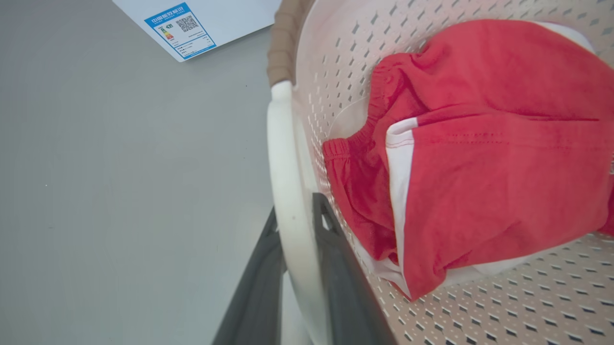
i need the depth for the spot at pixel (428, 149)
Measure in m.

Approximately 0.152 m

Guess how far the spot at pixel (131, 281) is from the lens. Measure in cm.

Approximately 44.4 cm

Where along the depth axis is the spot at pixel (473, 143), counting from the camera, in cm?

Approximately 14.4 cm

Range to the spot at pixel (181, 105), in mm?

Approximately 467 mm

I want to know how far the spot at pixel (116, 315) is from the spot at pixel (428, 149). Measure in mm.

Approximately 617 mm

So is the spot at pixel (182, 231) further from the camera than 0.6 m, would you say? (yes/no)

No

